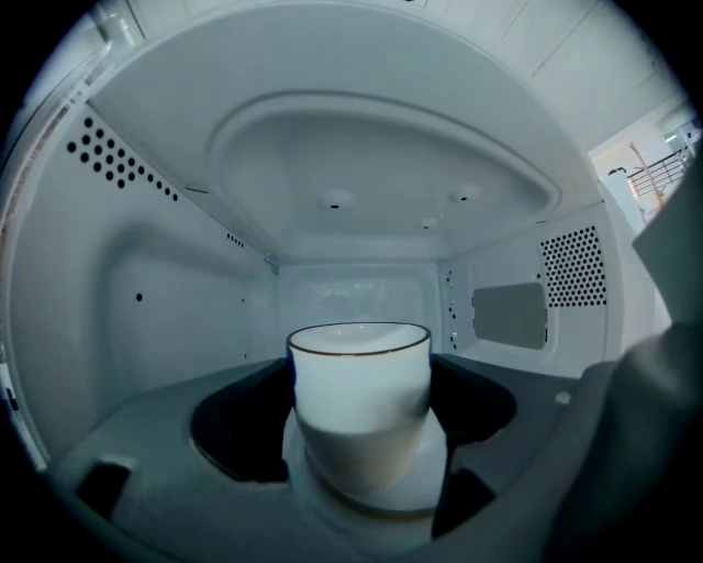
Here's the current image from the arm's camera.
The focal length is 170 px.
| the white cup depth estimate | 2.2 inches |
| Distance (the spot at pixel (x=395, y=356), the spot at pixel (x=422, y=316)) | 11.6 inches |
